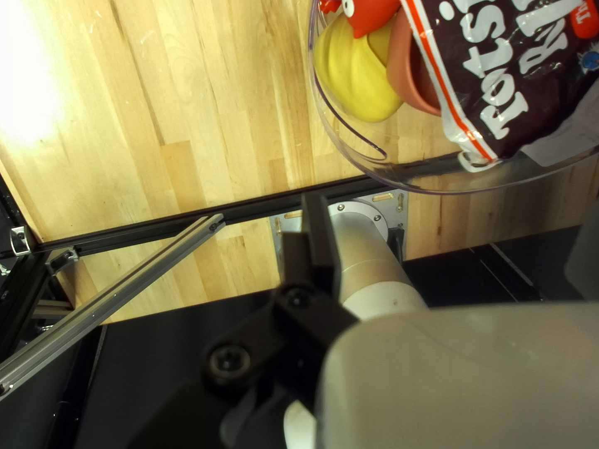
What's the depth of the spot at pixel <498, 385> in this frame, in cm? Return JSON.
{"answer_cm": 6.8}
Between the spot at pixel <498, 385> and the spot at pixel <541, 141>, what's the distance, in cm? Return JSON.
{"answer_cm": 35.4}
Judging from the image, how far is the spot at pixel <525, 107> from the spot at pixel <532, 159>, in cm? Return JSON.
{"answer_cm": 5.7}
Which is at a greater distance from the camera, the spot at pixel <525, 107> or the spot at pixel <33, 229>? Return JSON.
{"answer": "spot at pixel <33, 229>"}
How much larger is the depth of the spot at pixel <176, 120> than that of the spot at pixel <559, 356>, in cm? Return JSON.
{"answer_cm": 41.7}
